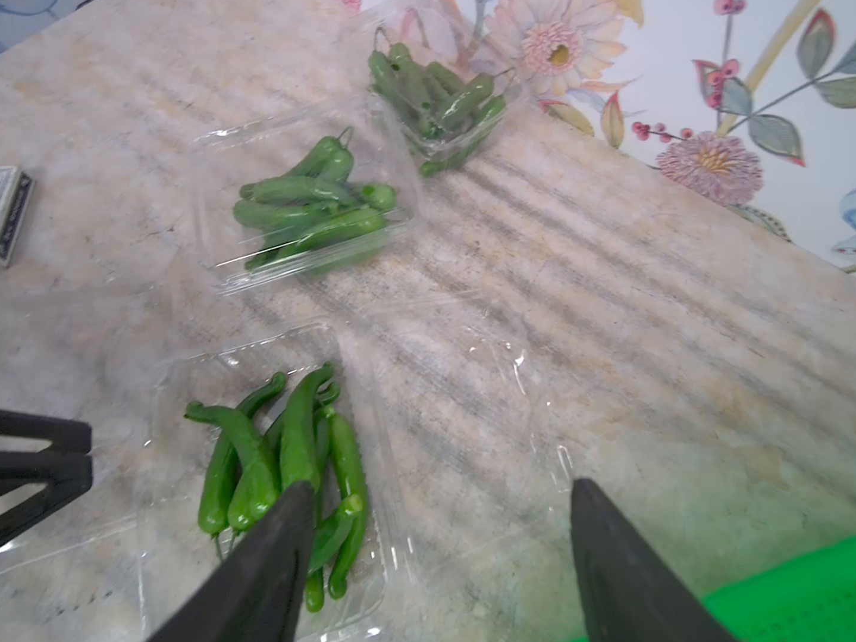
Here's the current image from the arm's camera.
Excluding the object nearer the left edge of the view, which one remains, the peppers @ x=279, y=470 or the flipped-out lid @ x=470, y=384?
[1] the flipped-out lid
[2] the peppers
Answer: [1]
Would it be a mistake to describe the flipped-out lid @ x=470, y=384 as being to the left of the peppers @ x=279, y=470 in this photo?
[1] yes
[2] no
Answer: [1]
